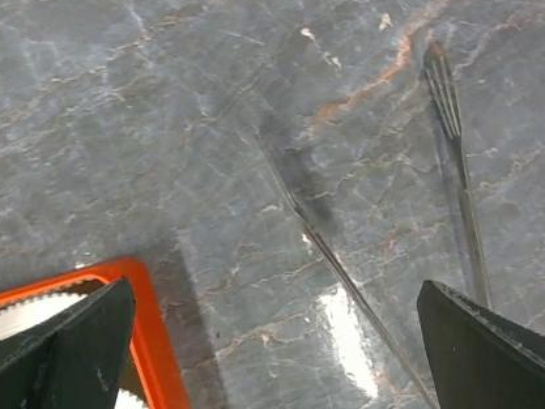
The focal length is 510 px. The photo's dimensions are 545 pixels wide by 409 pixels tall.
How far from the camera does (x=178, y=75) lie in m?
0.311

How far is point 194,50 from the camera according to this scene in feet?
1.021

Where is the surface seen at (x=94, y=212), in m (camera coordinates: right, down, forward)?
(-0.107, 0.005, 0.310)

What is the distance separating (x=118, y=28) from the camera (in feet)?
1.021

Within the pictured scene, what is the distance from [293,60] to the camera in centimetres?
31.2

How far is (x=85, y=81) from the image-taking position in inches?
12.23

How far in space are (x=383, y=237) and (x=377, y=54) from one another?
111 millimetres

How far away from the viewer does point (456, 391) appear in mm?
117

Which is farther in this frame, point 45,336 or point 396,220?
point 396,220

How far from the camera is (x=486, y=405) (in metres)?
0.101

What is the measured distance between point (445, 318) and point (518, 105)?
233mm

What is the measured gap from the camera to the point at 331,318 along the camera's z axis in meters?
0.310

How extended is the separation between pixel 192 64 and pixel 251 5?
5.0 centimetres

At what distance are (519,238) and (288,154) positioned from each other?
152mm

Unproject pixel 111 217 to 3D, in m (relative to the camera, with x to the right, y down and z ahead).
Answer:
(-0.097, 0.008, 0.310)

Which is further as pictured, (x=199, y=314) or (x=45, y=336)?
(x=199, y=314)

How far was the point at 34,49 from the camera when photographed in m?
0.311

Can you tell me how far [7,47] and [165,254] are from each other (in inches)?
6.15

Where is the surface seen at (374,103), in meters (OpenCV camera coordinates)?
(0.062, -0.061, 0.312)

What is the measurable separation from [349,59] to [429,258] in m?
0.130

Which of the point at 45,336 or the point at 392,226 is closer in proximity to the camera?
the point at 45,336
